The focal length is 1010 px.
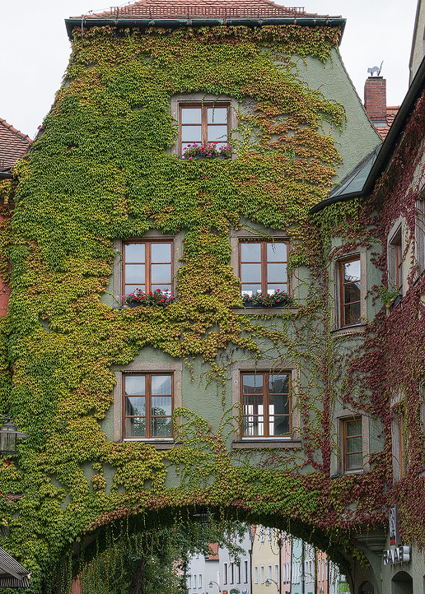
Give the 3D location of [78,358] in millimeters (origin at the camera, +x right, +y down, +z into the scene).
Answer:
(-3123, 1432, 23500)

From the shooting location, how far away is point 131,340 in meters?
23.6

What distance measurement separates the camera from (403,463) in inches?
790

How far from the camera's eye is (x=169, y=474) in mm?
22969

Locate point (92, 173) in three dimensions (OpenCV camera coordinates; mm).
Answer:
(-2927, -3027, 24594)

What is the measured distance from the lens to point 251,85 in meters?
25.3

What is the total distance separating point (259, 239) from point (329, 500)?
647 cm

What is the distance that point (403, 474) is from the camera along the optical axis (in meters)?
20.1

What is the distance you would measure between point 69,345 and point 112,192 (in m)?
3.91

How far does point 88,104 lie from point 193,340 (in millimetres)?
6561

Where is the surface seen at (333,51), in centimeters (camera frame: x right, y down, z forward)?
(308, -628, 2572)

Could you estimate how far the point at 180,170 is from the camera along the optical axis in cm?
2458

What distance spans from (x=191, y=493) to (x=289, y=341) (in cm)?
420

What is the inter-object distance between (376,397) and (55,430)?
24.0ft

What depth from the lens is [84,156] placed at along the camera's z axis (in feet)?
81.3

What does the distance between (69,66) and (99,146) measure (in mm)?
2469

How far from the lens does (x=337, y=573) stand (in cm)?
2617

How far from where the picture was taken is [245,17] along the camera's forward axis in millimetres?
25766
